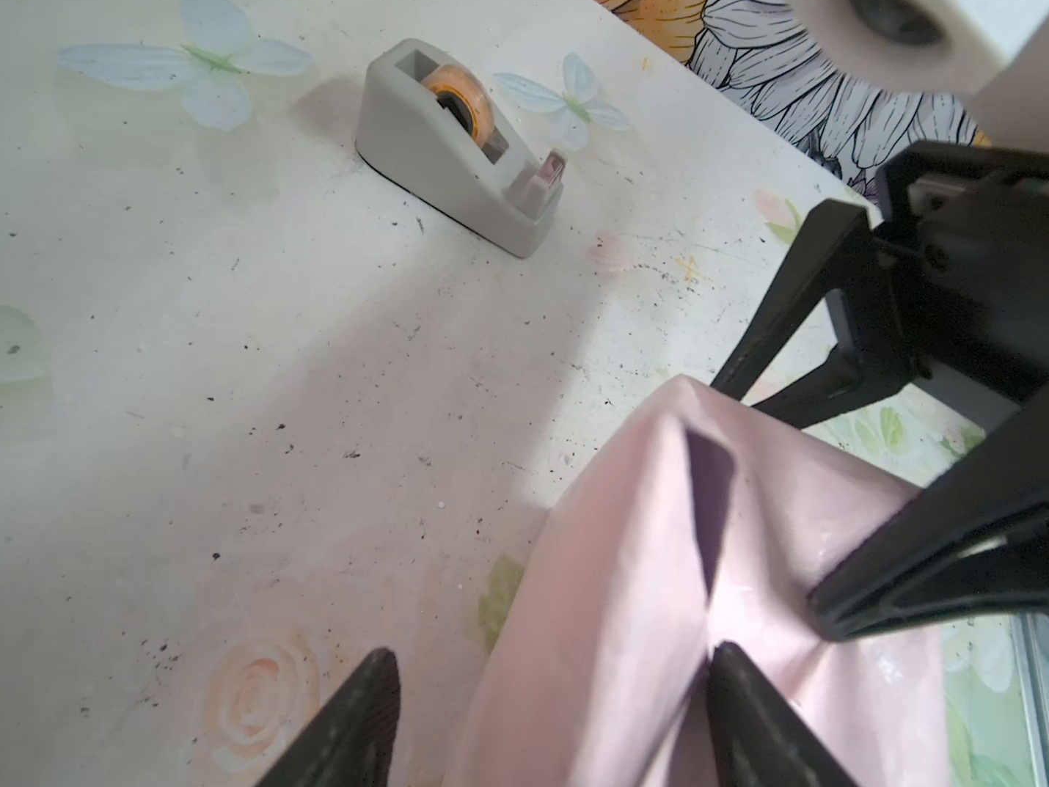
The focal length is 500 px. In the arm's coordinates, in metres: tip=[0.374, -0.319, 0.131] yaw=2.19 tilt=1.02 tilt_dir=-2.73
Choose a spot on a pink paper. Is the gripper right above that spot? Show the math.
Pink paper: at (581, 767)
Where the gripper would land: (451, 690)
Error right in the image ≈ 0.004 m
Error up in the image ≈ -0.013 m
Image right, in the arm's axes = (cos(yaw), sin(yaw)) = (cos(2.19), sin(2.19)) = (-0.580, 0.814)
Image up, in the arm's axes = (-sin(yaw), cos(yaw)) = (-0.814, -0.580)
Move = error right * image right + error up * image up = 0.004 * (-0.580, 0.814) + (-0.013) * (-0.814, -0.580) = (0.008, 0.011) m
Target = tip + move = (0.374, -0.319) + (0.008, 0.011) = (0.382, -0.308) m
Distance to move = sqrt(0.008^2 + 0.011^2) = 0.014 m
Lined up (within 0.02 m)? 0.014 < 0.02, so yes
